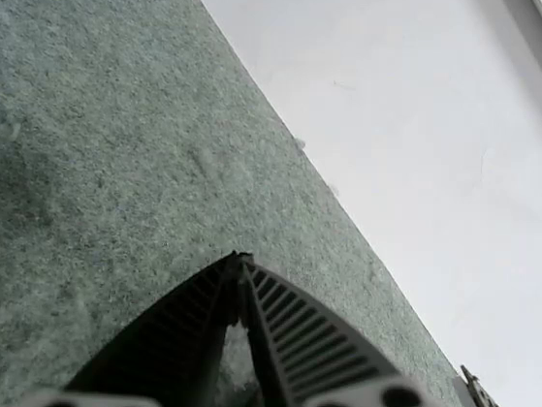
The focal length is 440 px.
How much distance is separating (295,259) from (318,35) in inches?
8.64

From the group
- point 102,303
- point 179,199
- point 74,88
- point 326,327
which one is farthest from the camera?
point 179,199

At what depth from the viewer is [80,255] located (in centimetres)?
20.3

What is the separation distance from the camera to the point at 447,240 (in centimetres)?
46.7

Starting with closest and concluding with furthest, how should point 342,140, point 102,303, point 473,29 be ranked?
point 102,303
point 473,29
point 342,140

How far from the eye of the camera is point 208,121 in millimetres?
342

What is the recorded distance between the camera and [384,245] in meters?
0.492

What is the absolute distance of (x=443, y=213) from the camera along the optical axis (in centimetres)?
45.7

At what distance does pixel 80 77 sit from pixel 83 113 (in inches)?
1.06

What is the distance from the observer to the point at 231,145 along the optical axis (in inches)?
13.84

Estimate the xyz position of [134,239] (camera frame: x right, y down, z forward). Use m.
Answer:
(-0.073, 0.019, 0.232)

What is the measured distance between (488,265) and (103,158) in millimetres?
401

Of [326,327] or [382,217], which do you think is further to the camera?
[382,217]

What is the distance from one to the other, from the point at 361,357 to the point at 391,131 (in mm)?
379

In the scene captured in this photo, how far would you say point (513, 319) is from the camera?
482 millimetres

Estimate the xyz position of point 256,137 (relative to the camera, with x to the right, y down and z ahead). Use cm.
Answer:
(-1.3, -6.0, 39.2)

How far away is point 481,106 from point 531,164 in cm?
7.3

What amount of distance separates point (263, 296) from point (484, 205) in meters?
0.392

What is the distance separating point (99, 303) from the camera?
0.653ft

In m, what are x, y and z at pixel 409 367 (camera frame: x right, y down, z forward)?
(0.134, 0.159, 0.428)

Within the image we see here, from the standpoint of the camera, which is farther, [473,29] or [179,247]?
[473,29]

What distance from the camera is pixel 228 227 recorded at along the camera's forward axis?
0.988 ft

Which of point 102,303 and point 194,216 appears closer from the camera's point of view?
point 102,303
